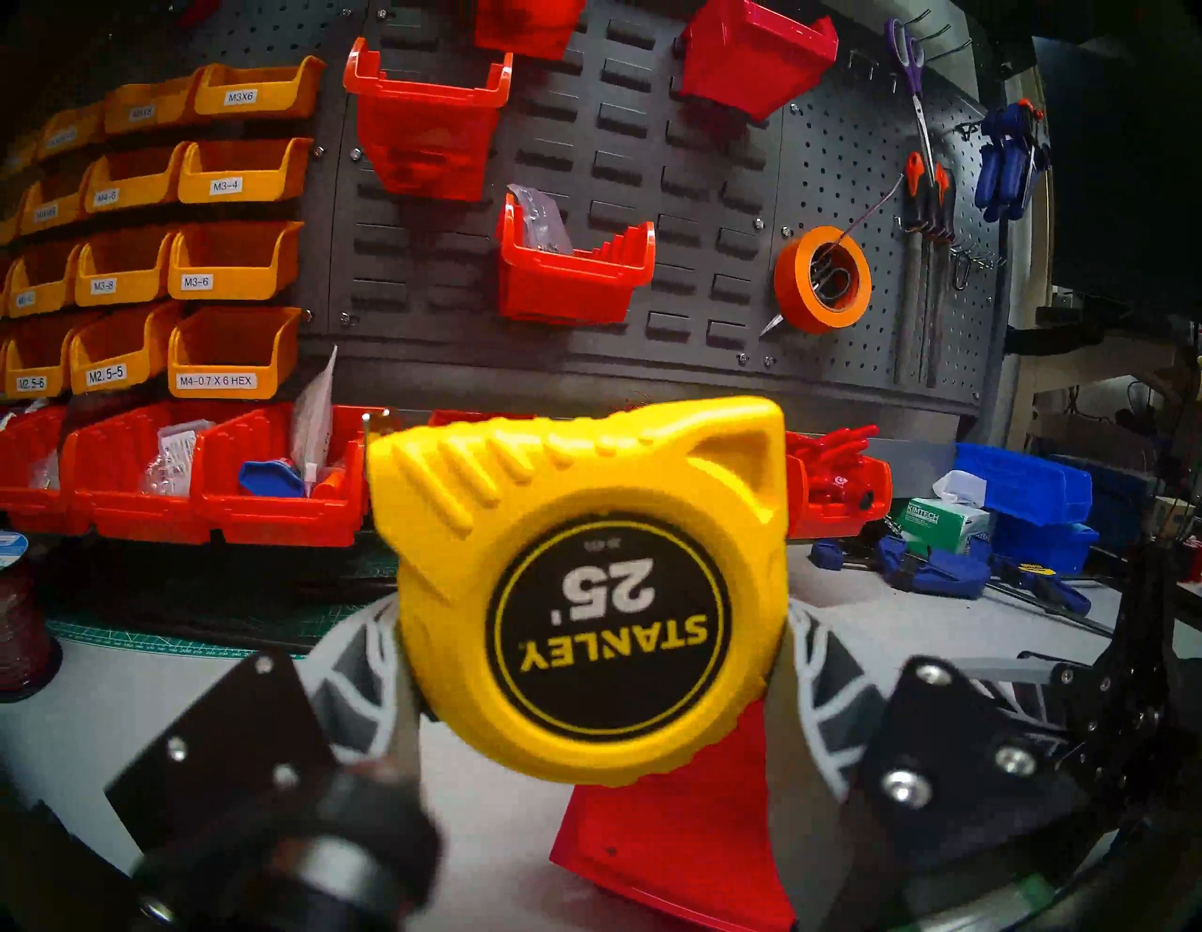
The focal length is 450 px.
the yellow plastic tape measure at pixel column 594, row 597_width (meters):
0.074
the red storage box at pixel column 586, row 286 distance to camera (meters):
0.305
